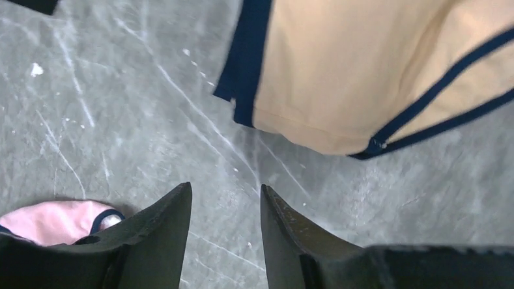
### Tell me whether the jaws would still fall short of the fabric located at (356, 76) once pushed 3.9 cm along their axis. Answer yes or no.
yes

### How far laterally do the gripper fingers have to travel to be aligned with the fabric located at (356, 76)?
right 8.3 cm

